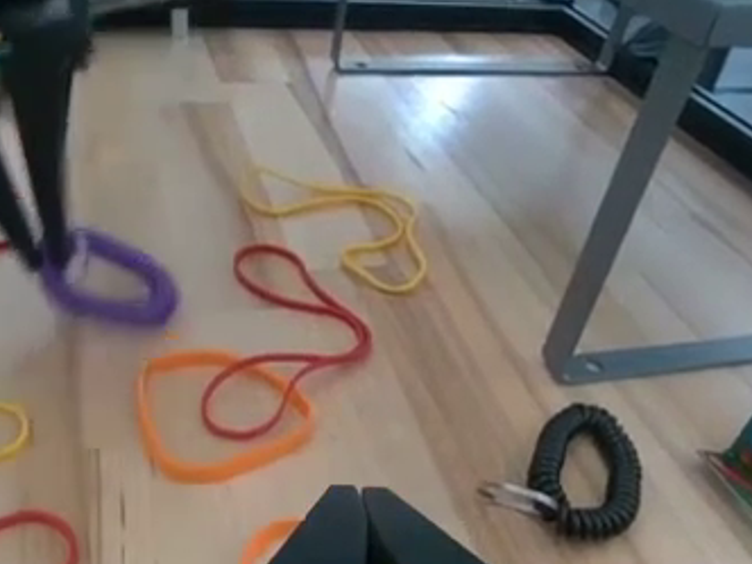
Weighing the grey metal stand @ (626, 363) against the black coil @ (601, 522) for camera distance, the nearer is the black coil.
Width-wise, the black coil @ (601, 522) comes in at 3 centimetres.
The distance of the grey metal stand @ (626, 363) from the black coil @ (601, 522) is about 9 centimetres.
